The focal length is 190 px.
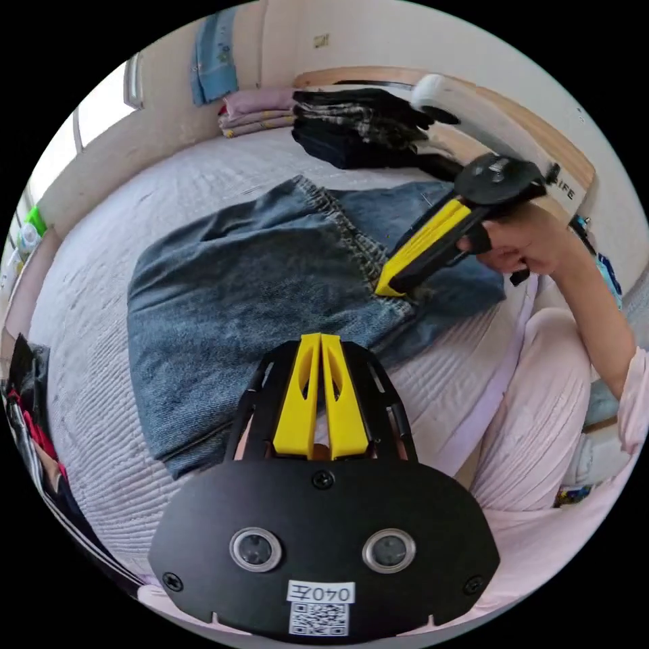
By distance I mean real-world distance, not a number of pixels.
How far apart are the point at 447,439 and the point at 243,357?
20.3cm

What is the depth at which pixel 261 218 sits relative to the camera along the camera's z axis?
20.9cm

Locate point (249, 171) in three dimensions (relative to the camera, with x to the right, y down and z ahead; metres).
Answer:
(-0.219, -0.453, 0.401)

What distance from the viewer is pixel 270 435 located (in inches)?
2.50

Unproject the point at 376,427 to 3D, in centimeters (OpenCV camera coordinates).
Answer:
(1.9, 3.8, 6.8)

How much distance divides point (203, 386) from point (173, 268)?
0.418 feet

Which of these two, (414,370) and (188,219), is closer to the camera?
(414,370)

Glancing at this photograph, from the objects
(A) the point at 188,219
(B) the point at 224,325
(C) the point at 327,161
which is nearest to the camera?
(B) the point at 224,325

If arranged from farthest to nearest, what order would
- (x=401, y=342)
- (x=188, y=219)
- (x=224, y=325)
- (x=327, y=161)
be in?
(x=327, y=161) > (x=188, y=219) > (x=401, y=342) > (x=224, y=325)

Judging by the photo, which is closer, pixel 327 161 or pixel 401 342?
pixel 401 342

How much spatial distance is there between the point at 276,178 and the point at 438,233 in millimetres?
441

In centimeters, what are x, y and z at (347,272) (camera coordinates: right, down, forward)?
(2.0, -5.8, 18.4)

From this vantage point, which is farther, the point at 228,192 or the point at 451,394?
the point at 228,192

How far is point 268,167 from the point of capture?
1.352ft

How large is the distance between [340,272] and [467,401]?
0.637ft

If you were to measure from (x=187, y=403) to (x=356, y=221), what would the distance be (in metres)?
0.292

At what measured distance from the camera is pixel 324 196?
224mm

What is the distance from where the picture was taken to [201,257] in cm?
15.8

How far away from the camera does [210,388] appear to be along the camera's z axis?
0.399 feet

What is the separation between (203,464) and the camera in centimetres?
10.3

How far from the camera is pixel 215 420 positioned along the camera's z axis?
0.114m

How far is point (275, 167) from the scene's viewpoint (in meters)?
0.406

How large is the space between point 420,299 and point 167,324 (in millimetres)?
246
